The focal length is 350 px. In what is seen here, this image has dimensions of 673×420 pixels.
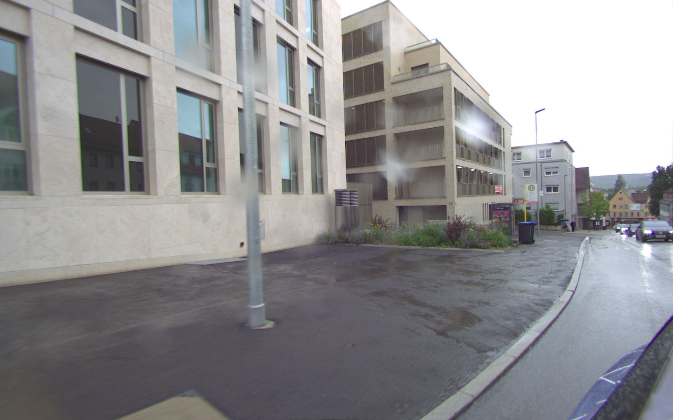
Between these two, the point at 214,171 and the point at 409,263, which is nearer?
the point at 409,263

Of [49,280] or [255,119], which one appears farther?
[49,280]

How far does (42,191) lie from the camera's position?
728 centimetres

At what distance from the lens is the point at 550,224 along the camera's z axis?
52.5m

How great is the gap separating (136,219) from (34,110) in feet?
10.3

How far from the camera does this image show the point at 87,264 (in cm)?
805

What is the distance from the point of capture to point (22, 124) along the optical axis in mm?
7261

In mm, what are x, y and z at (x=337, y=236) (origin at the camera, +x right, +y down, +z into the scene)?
(281, 1453, 17500)

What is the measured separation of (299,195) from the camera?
16708 mm

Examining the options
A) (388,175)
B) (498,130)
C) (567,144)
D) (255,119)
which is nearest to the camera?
(255,119)

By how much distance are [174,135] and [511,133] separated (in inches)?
1862

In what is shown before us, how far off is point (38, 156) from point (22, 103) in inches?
43.4

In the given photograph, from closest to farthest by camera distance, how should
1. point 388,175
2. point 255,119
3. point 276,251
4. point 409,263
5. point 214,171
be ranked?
point 255,119, point 409,263, point 214,171, point 276,251, point 388,175

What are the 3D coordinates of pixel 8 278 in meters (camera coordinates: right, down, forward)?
(-6.27, 1.36, 6.75)

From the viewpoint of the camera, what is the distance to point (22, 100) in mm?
7286

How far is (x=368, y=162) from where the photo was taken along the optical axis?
30.2 metres

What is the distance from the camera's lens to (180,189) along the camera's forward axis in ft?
34.3

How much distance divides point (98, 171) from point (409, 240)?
1217cm

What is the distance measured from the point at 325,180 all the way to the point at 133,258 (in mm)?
12042

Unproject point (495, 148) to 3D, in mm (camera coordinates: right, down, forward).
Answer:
(17810, -6078, 38001)

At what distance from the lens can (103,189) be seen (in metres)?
8.76

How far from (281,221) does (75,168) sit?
8.36 metres

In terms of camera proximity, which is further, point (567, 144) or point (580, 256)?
point (567, 144)
